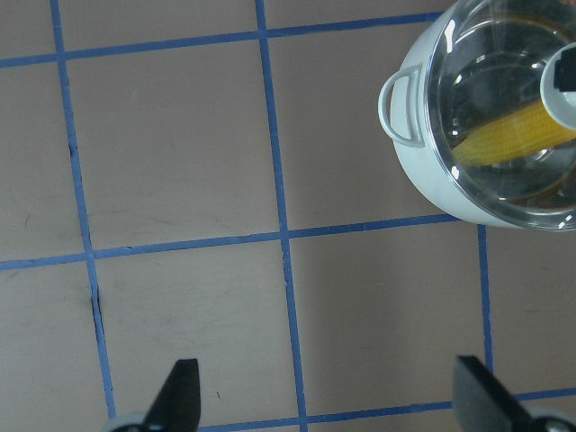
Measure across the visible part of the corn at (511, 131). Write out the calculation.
Physical span ≈ 4.3 cm
Edge pixels: (506, 116), (519, 156)
Span in pixels = √((519 − 506)² + (156 − 116)²) = 42 px
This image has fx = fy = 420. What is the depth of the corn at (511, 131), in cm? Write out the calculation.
Distance = focal length × physical span / span in pixels = 420 × 4.3 / 42 = 43.0 cm
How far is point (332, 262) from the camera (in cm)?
51.0
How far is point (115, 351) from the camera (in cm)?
51.9
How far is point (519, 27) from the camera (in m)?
0.419
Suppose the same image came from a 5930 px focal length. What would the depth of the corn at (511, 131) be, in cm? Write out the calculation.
Distance = focal length × physical span / span in pixels = 5930 × 4.3 / 42 = 607.1 cm
